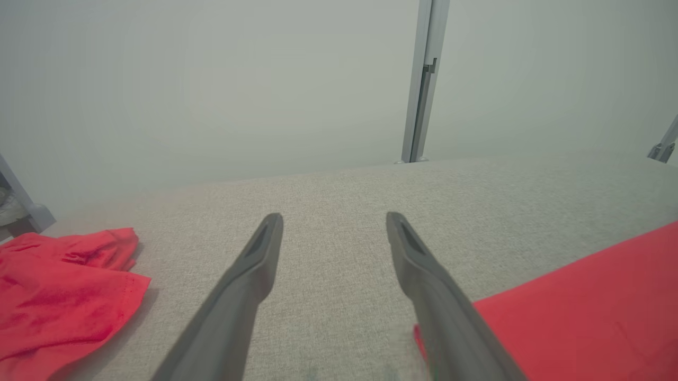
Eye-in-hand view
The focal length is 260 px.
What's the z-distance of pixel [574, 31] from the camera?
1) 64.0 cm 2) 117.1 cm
1)
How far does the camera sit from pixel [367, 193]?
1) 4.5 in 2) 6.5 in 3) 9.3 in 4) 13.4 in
4)
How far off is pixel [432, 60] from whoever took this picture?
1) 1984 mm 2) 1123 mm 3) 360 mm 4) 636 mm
4)
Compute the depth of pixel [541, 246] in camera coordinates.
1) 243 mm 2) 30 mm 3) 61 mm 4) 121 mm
1)
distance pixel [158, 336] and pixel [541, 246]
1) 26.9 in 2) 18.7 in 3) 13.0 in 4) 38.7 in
3)
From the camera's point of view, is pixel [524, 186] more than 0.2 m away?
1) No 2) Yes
2)
